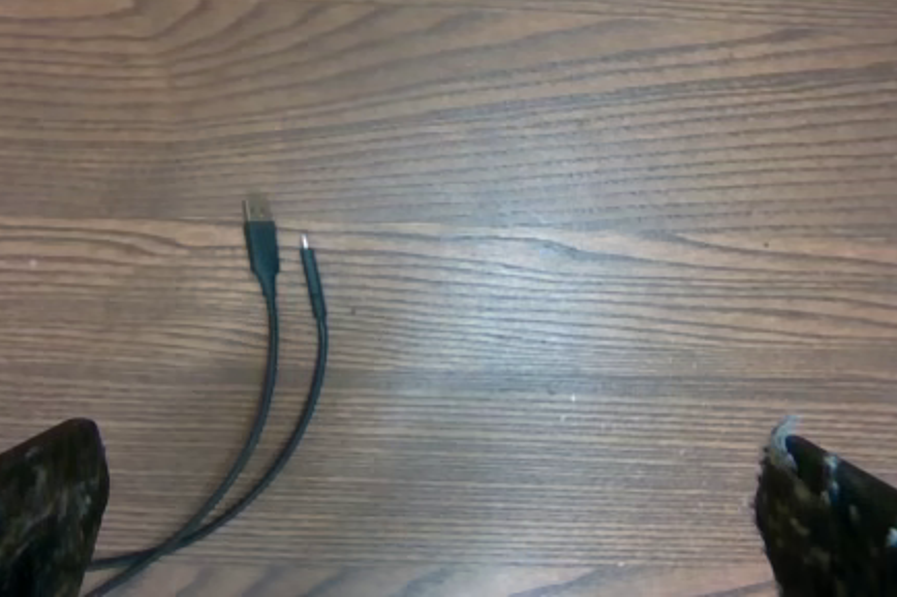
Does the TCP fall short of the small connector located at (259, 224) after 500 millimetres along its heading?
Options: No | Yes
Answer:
No
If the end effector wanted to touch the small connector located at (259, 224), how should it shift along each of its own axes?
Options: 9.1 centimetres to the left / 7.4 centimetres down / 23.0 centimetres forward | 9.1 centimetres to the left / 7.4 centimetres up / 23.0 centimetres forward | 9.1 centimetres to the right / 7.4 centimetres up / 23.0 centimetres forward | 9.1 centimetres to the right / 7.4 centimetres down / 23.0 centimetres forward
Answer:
9.1 centimetres to the left / 7.4 centimetres down / 23.0 centimetres forward
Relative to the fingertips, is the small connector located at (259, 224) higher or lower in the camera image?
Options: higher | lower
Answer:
higher
